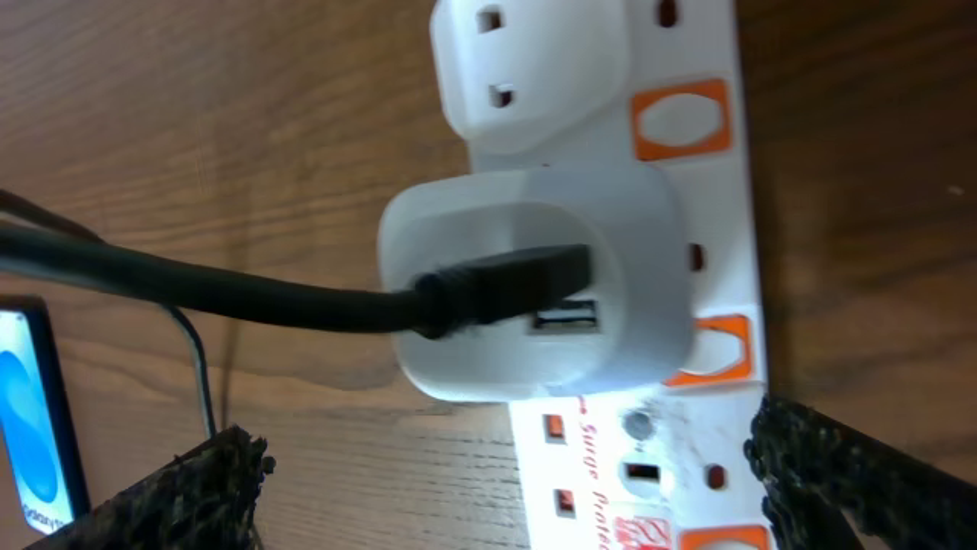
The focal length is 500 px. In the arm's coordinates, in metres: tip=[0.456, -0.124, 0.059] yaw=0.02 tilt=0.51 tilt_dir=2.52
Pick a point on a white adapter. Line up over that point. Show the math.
White adapter: pixel (605, 344)
Going straight down, the gripper lands at: (573, 355)
Gap right in the image ≈ 0.020 m
Gap up in the image ≈ 0.022 m
Image right, in the arm's axes = (cos(yaw), sin(yaw)) = (cos(0.02), sin(0.02)) = (1.000, 0.020)
Image up, in the arm's axes = (-sin(yaw), cos(yaw)) = (-0.020, 1.000)
Move = gap right · image right + gap up · image up = 0.020 · (1.000, 0.020) + 0.022 · (-0.020, 1.000) = (0.020, 0.022) m
Goal = tip + move = (0.456, -0.124) + (0.020, 0.022) = (0.476, -0.102) m
Length of the move = √(0.020² + 0.022²) = 0.030 m
Lined up to begin with (within 0.02 m)? 0.030 ≥ 0.02, so no
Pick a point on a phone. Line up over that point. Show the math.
Phone: pixel (35, 414)
Going straight down, the gripper lands at: (573, 355)
Gap right in the image ≈ -0.335 m
Gap up in the image ≈ -0.082 m
Image right, in the arm's axes = (cos(yaw), sin(yaw)) = (cos(0.02), sin(0.02)) = (1.000, 0.020)
Image up, in the arm's axes = (-sin(yaw), cos(yaw)) = (-0.020, 1.000)
Move = gap right · image right + gap up · image up = -0.335 · (1.000, 0.020) + (-0.082) · (-0.020, 1.000) = (-0.333, -0.089) m
Goal = tip + move = (0.456, -0.124) + (-0.333, -0.089) = (0.123, -0.213) m
Length of the move = √((-0.333)² + (-0.089)²) = 0.345 m
Lined up to begin with (within 0.02 m)? 0.345 ≥ 0.02, so no
